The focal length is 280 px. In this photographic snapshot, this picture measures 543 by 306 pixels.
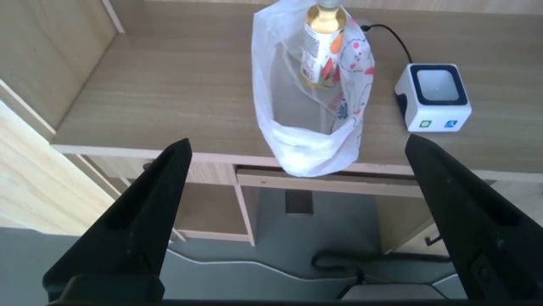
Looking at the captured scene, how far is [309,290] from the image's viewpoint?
3.306 feet

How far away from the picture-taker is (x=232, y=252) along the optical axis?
42.62 inches

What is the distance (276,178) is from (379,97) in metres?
0.26

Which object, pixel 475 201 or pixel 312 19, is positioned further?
pixel 312 19

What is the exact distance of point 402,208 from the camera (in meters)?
0.91

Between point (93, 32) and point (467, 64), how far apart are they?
797 mm

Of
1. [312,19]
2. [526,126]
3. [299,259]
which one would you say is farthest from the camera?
[299,259]

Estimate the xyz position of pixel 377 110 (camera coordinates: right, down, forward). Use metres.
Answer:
(0.205, -0.093, 0.536)

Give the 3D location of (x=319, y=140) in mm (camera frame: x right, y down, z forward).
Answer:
(67, -25, 378)

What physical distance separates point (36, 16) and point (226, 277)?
90.2 centimetres

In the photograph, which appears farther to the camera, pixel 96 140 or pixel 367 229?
pixel 367 229

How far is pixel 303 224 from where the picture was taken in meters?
1.14

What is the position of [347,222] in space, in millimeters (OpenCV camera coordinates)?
(316, 252, 1140)

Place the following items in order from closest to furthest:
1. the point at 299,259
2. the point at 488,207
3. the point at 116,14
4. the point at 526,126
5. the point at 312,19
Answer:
1. the point at 488,207
2. the point at 312,19
3. the point at 526,126
4. the point at 116,14
5. the point at 299,259

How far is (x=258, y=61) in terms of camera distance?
1.463ft

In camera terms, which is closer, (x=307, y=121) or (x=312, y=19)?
(x=312, y=19)

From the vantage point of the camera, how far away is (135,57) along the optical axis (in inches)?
24.34

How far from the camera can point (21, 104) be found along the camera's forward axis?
45.5cm

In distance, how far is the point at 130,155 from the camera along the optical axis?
500mm

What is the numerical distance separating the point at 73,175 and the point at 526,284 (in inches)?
29.01

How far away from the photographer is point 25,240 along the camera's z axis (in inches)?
44.24

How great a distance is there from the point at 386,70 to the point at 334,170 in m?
0.30

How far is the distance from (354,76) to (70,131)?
0.52 m
